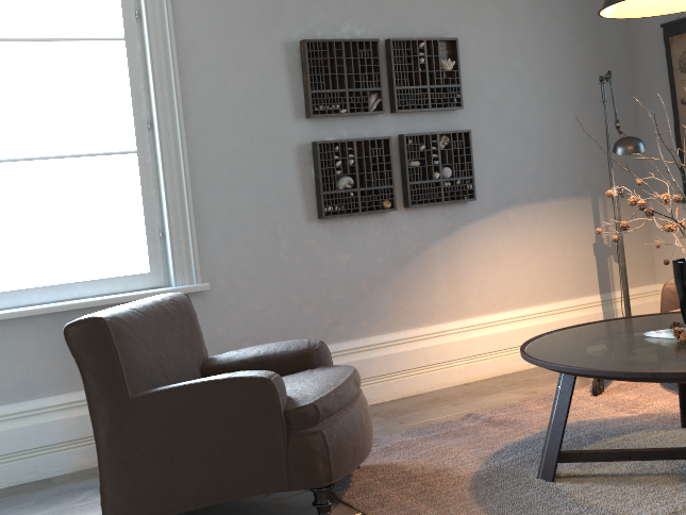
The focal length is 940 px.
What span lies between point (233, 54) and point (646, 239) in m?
3.06

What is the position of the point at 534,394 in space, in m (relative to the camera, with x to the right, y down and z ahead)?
(1.00, 0.71, 4.97)

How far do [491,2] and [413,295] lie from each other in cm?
184

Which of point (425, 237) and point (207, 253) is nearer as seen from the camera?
point (207, 253)

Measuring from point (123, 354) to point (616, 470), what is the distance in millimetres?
1823

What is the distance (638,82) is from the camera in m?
6.16

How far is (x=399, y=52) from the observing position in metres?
5.22

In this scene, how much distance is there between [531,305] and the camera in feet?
18.9

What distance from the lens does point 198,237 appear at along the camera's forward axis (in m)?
4.72

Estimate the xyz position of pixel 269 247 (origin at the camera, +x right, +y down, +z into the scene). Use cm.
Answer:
(-38, -5, 491)

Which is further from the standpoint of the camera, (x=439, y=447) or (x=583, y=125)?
(x=583, y=125)

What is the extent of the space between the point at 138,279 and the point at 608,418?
2.29 metres

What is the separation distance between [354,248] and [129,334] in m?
2.00

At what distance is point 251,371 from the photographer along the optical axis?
324 centimetres

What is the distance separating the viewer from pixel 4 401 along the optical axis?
14.0 feet

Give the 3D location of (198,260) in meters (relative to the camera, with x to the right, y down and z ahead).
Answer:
(-0.72, 0.01, 4.68)

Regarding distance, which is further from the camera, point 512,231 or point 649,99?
point 649,99

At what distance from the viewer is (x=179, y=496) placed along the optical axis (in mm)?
3256

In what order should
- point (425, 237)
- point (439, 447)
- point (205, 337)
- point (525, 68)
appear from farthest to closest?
point (525, 68), point (425, 237), point (205, 337), point (439, 447)

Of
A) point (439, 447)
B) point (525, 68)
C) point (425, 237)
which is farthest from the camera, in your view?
point (525, 68)

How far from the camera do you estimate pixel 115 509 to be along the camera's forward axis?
3.31 metres

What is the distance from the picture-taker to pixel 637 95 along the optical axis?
243 inches

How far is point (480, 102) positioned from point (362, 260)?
1240 millimetres
